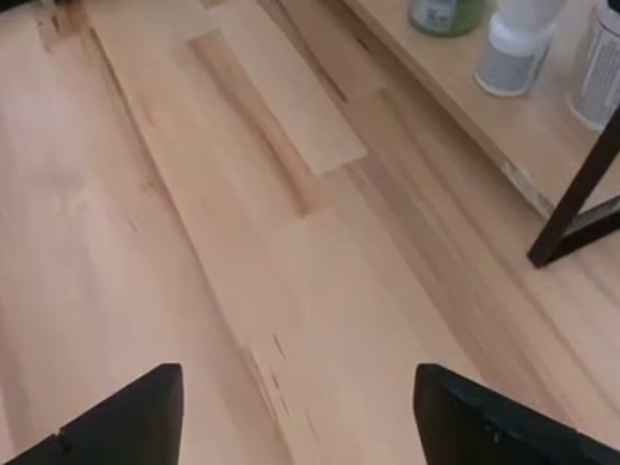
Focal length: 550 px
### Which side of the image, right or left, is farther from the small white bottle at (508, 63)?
Left

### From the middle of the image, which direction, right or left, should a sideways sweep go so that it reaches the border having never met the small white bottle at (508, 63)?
Left

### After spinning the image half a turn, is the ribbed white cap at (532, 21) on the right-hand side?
No

